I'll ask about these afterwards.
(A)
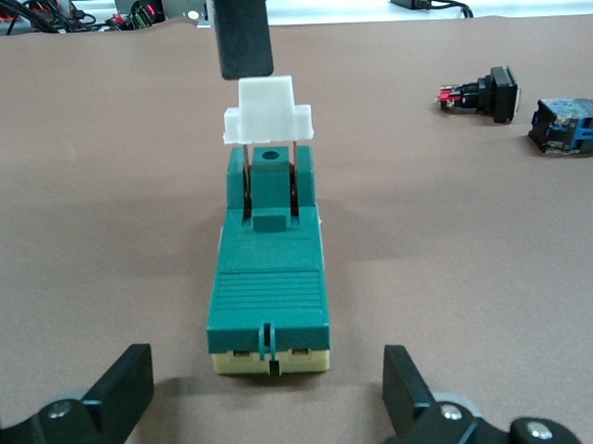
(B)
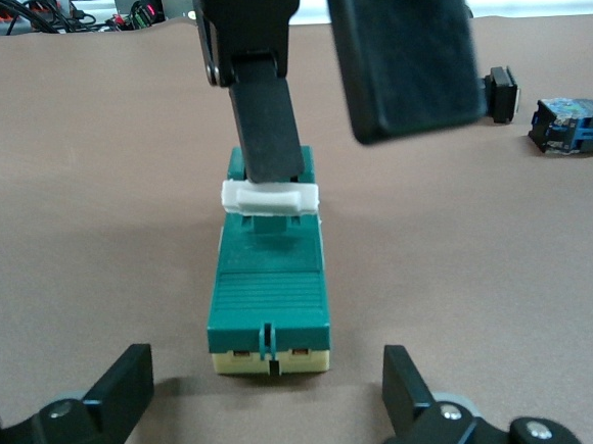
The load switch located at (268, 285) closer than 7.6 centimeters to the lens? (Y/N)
N
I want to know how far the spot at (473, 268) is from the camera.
About 19.9 centimeters from the camera.
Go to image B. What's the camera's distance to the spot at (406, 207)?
It's about 24.2 centimeters away.
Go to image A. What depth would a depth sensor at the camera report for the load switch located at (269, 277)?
Approximately 15.4 centimeters.
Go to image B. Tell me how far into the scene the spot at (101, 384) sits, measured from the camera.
12.1 centimeters, roughly.
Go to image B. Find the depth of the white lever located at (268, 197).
Around 15.7 centimeters.
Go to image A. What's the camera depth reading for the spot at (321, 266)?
Somewhere near 15.8 centimeters.
